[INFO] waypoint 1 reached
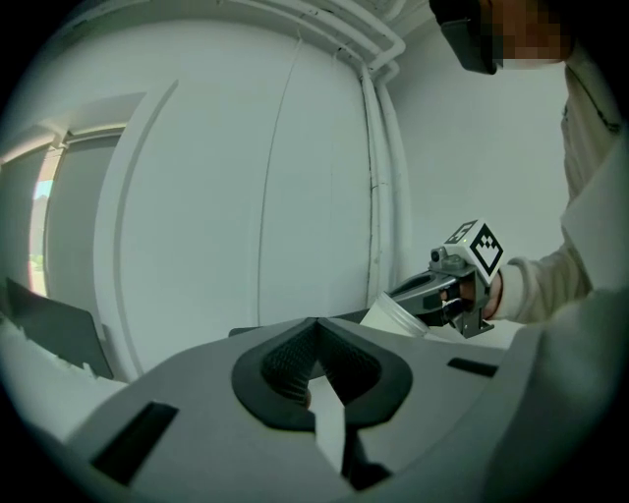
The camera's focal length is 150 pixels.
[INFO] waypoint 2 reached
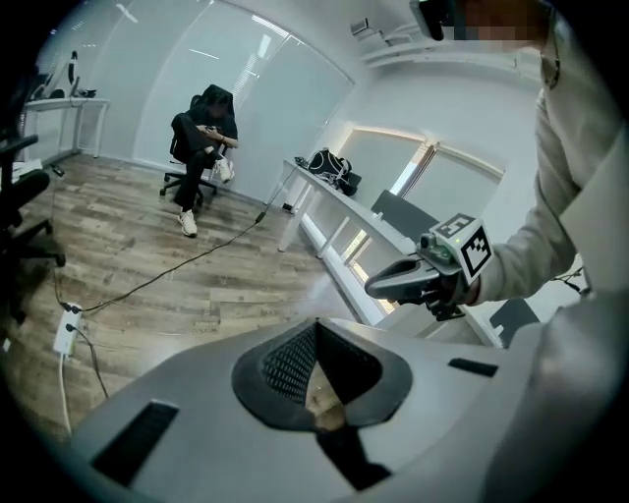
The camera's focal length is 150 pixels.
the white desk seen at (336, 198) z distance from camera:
0.89 m
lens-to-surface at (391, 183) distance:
1.44 m
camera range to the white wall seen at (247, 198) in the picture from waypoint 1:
0.44 m
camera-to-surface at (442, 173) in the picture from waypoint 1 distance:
0.76 m
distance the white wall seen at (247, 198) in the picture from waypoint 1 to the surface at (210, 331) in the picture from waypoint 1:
0.44 m
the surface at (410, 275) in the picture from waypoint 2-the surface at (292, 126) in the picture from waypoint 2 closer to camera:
the surface at (410, 275) in the picture from waypoint 2
